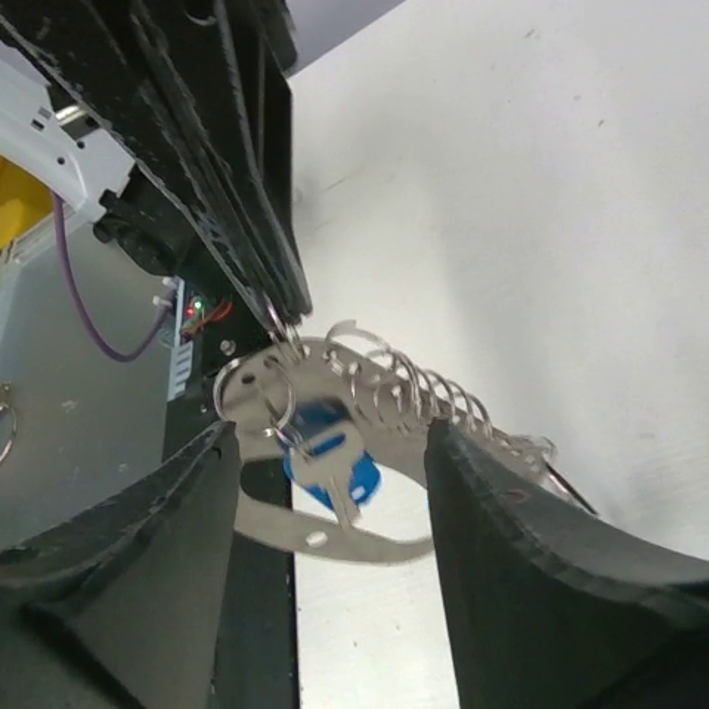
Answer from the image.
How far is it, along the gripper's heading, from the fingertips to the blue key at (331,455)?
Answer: 0.6 inches
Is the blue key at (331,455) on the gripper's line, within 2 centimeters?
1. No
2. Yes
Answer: 1.
